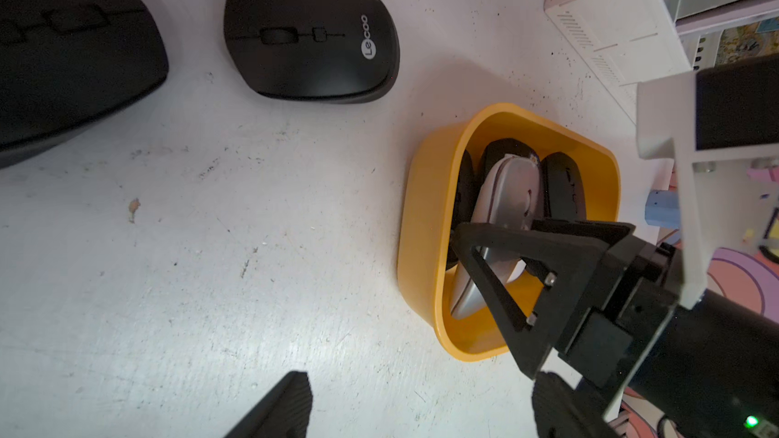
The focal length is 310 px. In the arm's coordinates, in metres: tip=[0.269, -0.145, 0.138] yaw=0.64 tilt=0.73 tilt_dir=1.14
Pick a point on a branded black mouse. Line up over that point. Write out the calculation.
Branded black mouse: at (310, 33)
Where the gripper would land: (296, 278)
Error right in the picture ≈ 0.006 m
Error up in the picture ≈ 0.129 m
Picture right, in the arm's axes = (cos(yaw), sin(yaw)) = (cos(0.64), sin(0.64)) = (0.802, 0.597)
Picture up, in the arm's axes = (-sin(yaw), cos(yaw)) = (-0.597, 0.802)
Move = error right × picture right + error up × picture up = 0.006 × (0.802, 0.597) + 0.129 × (-0.597, 0.802) = (-0.072, 0.107) m
Target = tip + move = (0.269, -0.145) + (-0.072, 0.107) = (0.197, -0.038) m
Distance to move = √((-0.072)² + 0.107²) = 0.129 m
Lined up before the move (within 0.02 m)? 0.129 ≥ 0.02, so no
